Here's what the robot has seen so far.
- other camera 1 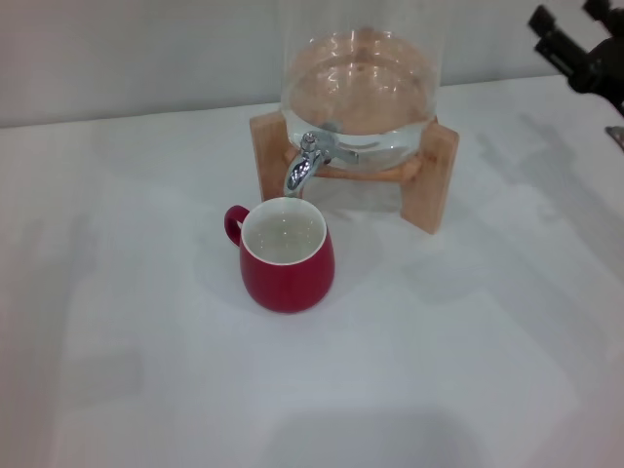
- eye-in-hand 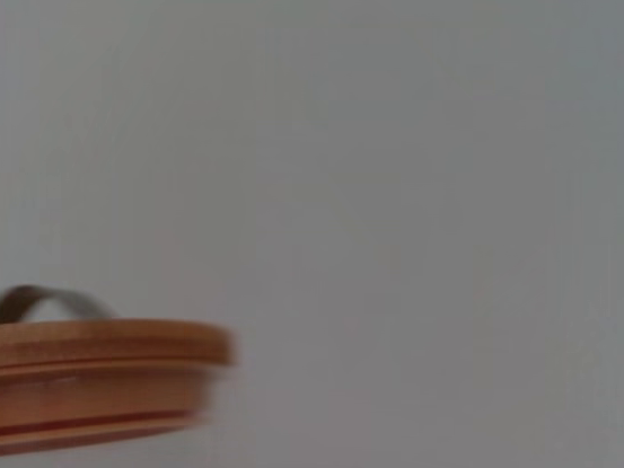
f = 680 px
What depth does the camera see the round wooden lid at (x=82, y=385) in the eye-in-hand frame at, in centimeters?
about 20.9 cm
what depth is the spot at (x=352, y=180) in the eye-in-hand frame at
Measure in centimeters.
about 40.8 cm
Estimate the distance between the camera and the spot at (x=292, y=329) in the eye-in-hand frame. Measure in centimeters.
about 39.9 cm
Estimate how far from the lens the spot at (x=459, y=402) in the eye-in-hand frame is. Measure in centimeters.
about 35.9 cm
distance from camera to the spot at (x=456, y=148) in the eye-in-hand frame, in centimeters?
about 39.0 cm
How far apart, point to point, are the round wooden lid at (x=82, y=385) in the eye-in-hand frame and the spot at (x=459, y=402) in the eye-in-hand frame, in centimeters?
about 21.3 cm
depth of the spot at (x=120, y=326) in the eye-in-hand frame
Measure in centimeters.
about 21.3 cm
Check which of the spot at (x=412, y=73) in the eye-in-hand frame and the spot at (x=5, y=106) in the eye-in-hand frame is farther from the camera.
the spot at (x=5, y=106) in the eye-in-hand frame
